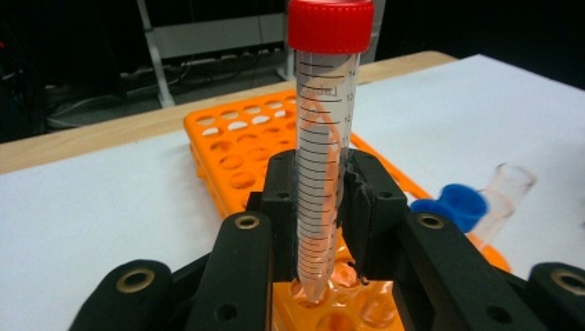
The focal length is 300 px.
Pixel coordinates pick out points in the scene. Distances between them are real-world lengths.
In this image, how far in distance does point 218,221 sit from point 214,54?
206.6 centimetres

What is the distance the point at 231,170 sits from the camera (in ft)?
0.71

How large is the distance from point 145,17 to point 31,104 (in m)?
0.65

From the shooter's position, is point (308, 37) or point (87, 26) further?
point (87, 26)

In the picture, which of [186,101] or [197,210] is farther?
[186,101]

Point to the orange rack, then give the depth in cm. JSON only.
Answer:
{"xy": [228, 146], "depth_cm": 24.4}

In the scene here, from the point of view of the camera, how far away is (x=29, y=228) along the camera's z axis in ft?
0.75

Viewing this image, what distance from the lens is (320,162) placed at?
0.256 ft

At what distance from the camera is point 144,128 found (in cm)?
36.4

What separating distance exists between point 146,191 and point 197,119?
0.08 metres

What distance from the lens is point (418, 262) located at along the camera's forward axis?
63mm

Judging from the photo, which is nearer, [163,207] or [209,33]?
[163,207]

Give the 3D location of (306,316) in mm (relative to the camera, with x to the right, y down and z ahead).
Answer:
(7, 70, 138)

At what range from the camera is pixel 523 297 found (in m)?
0.06

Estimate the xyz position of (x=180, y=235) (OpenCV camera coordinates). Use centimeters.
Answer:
(-8.7, 5.3, 23.0)

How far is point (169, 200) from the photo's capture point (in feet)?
0.84

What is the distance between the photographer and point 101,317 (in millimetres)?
49

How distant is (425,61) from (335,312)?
57.1 centimetres
